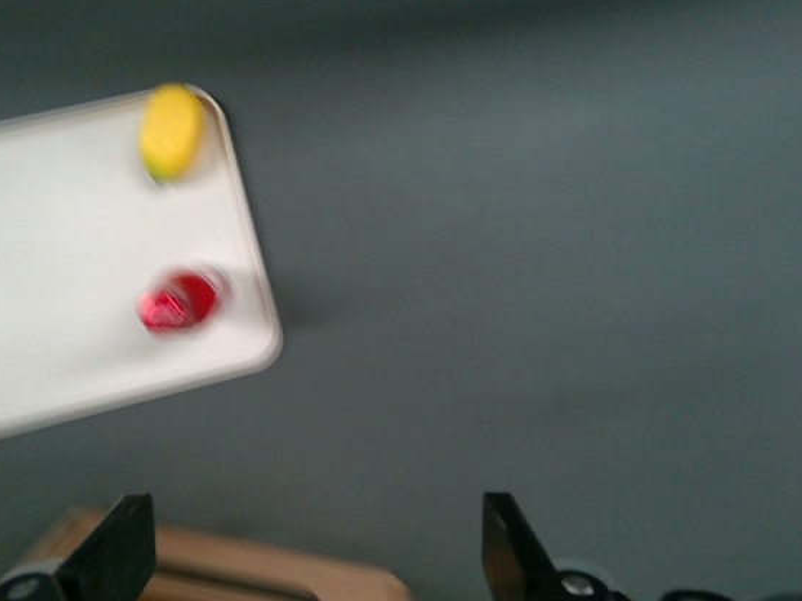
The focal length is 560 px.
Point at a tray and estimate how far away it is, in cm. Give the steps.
Pixel: (29, 227)
Opposite edges: (42, 117), (105, 410)
Apparent size = √((105 - 42)² + (410 - 117)²) = 300 px
True size ≈ 28.4 cm
Depth = focal length × true size / apparent size = 560 × 28.4 / 300 = 53.0 cm
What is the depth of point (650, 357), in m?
0.61
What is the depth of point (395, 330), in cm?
57.5
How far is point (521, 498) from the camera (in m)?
0.61
